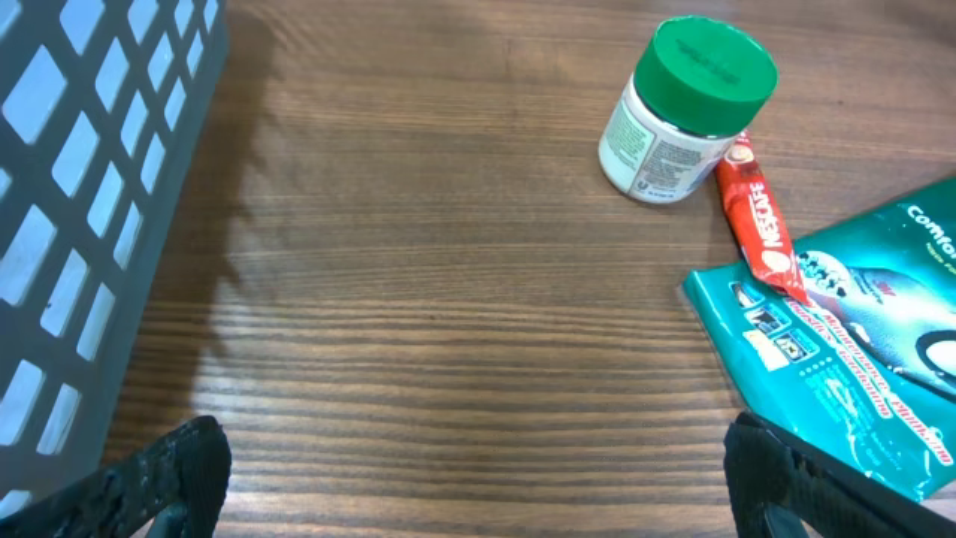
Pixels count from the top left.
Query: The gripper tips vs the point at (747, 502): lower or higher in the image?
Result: higher
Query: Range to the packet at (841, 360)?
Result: 23.8 centimeters
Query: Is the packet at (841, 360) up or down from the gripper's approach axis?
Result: down
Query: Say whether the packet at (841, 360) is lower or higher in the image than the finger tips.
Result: higher
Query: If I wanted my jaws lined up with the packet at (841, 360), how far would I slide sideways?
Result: right by 18.0 centimeters
